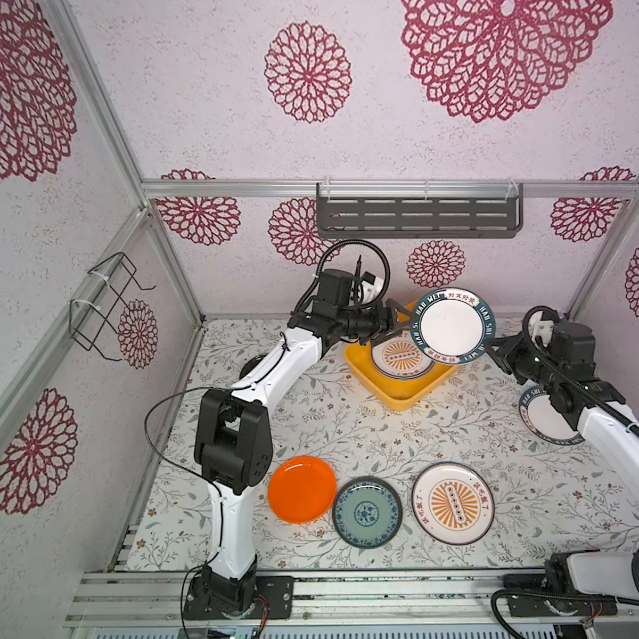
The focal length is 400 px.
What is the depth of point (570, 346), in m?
0.625
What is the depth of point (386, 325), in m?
0.773
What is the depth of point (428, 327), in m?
0.855
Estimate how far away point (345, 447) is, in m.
0.962
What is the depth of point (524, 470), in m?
0.923
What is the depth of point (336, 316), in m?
0.727
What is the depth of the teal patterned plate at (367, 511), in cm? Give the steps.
Physical size ~ 15.1 cm
Opposite edges: (332, 511), (402, 511)
Size in pixels = 402 - 332 = 70 px
Depth = focal length * physical size / size in pixels = 400 * 15.1 / 70 = 86.3 cm
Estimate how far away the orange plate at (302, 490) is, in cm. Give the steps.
Physical size ~ 15.8 cm
Opposite edges: (286, 459), (318, 520)
Size in pixels = sqrt((318 - 286)**2 + (520 - 459)**2) = 69 px
Depth = focal length * physical size / size in pixels = 400 * 15.8 / 69 = 91.6 cm
